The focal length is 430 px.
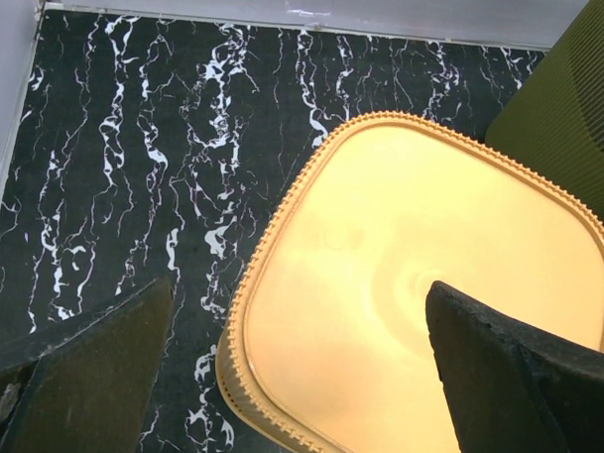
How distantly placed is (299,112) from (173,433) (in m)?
0.44

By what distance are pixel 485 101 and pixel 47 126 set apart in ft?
2.06

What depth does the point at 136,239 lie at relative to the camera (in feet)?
1.70

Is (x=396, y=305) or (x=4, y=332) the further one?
(x=4, y=332)

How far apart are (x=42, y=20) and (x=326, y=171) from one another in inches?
23.42

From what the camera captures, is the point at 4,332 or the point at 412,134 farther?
the point at 4,332

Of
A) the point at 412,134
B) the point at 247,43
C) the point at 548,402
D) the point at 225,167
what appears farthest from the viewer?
the point at 247,43

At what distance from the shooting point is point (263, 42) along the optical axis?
2.122ft

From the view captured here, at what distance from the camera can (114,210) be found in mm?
528

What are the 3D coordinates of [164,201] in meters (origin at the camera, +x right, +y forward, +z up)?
(-0.173, 0.540, 0.031)

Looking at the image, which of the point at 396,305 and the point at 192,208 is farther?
the point at 192,208

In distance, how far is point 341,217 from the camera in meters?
0.23

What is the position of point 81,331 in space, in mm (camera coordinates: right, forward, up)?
(-48, 92, -23)

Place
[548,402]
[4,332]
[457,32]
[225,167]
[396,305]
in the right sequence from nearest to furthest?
1. [548,402]
2. [396,305]
3. [4,332]
4. [225,167]
5. [457,32]

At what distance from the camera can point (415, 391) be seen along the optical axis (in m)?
0.21

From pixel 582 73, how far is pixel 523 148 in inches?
4.61

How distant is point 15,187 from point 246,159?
0.28 m

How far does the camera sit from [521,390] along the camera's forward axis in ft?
0.29

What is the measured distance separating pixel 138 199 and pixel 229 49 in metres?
0.27

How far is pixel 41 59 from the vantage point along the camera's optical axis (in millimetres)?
586

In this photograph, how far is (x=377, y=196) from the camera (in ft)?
0.79

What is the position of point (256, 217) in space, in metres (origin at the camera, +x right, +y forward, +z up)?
(-0.058, 0.549, 0.011)

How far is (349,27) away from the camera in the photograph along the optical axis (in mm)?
675
